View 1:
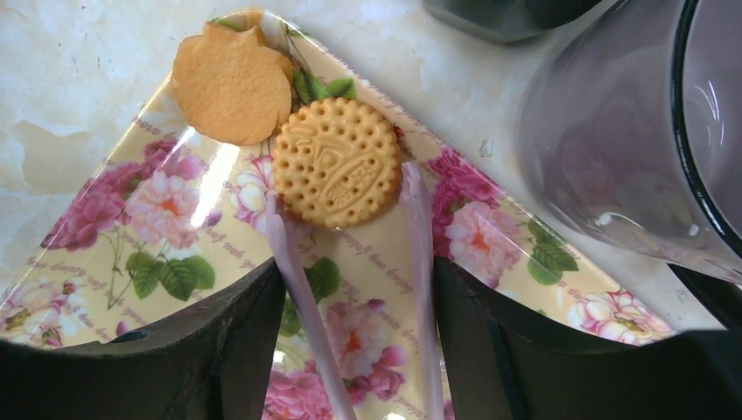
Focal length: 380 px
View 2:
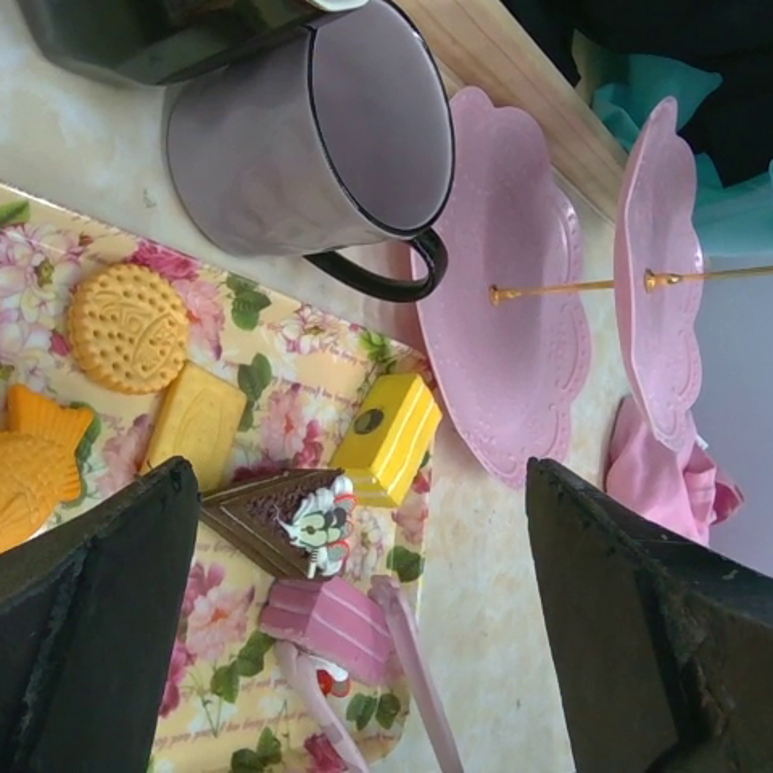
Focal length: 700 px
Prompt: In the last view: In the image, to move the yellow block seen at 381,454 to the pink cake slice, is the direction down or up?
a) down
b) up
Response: a)

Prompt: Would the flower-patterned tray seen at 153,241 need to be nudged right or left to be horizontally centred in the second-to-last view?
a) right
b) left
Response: a)

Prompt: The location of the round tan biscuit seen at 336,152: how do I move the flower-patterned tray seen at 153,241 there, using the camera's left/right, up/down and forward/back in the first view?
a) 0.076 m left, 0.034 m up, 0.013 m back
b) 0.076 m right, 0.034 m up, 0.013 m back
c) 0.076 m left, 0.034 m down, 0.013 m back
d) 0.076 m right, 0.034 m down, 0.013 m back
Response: b)

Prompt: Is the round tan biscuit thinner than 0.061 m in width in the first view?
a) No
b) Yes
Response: b)

